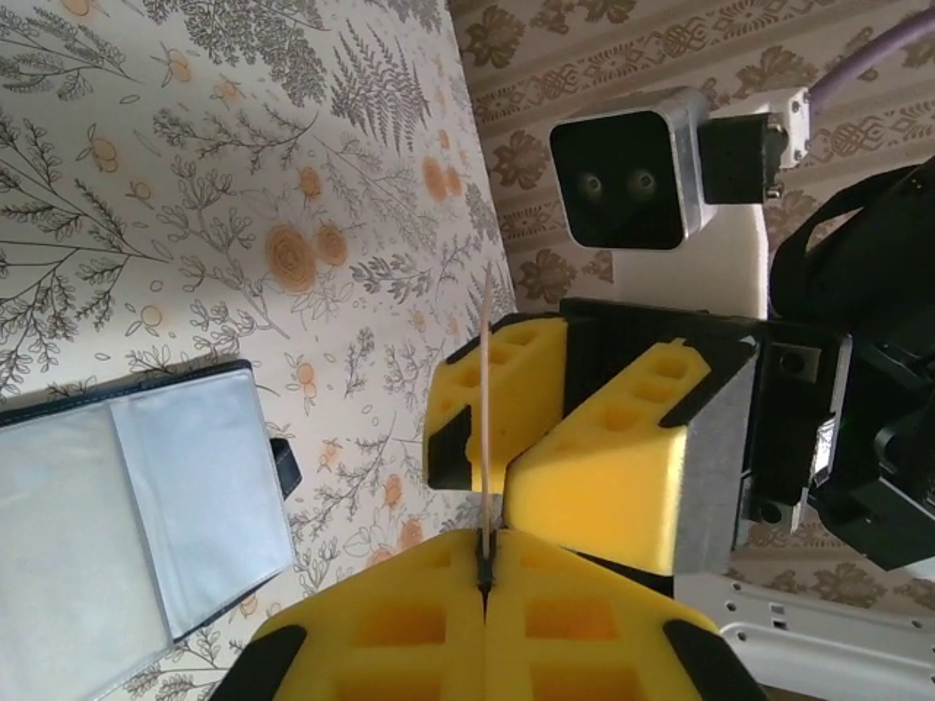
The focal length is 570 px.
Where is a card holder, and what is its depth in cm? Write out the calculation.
Position in the image: (143, 517)
Edges: (134, 389), (148, 662)
Size in the image = sqrt((148 - 134)^2 + (662 - 389)^2) = 273 px
Actual size: about 10.1 cm
Depth = focal length * actual size / size in the image = 570 * 10.1 / 273 = 21.1 cm
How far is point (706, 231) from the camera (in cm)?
17.0
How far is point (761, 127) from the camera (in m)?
0.147
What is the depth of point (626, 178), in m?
0.166
